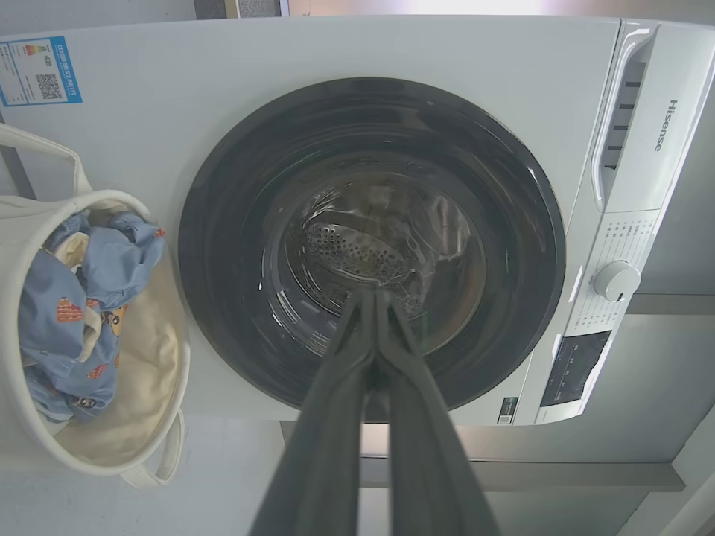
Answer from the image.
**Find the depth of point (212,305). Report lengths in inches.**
19.6

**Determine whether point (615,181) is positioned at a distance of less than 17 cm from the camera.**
no

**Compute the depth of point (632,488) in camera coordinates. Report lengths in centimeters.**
179.7

